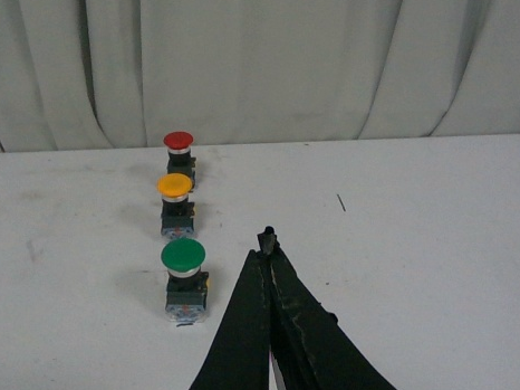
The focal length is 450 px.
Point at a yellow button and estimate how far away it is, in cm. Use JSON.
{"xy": [172, 186], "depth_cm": 47.9}
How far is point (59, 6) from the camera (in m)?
0.560
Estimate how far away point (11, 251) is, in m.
0.510
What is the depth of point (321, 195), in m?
0.588
